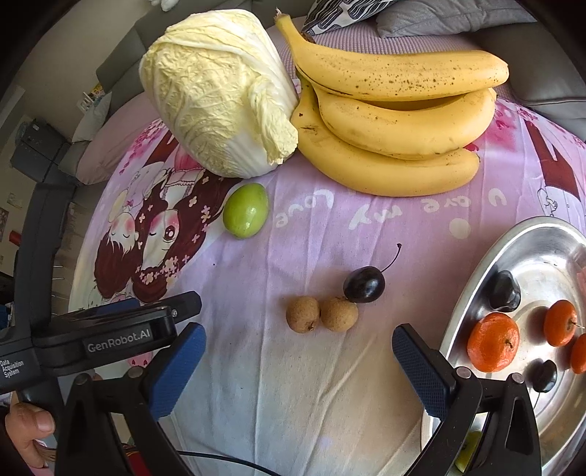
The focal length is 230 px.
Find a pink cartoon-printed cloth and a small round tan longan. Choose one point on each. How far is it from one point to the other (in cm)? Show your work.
Pink cartoon-printed cloth: pixel (324, 402), depth ≈ 14.1 cm
Small round tan longan: pixel (302, 314), depth ≈ 14.8 cm
Gap across the image ≈ 7.1 cm
Depth gap = 14.8 − 14.1 = 0.7 cm
Total distance = √(gap across the image² + depth gap²) = √(7.1² + 0.7²) = 7.1 cm
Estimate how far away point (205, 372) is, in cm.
17.7
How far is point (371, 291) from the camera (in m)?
0.138
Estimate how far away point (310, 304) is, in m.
0.151
